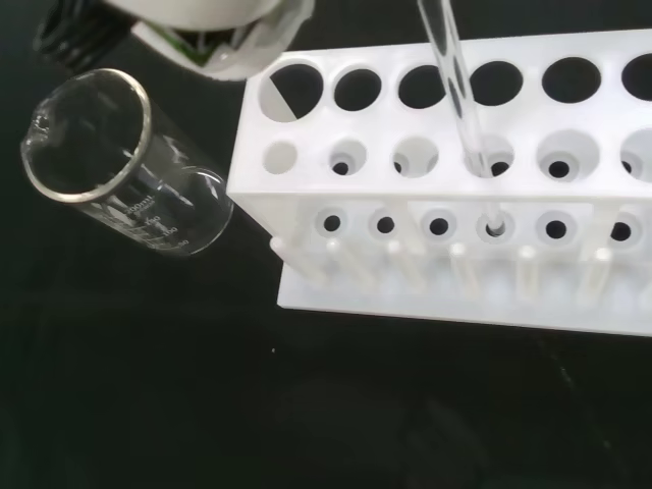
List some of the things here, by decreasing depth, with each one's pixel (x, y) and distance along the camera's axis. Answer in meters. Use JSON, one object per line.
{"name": "white test tube rack", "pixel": [292, 100], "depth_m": 0.382}
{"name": "clear glass beaker", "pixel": [98, 145], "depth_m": 0.327}

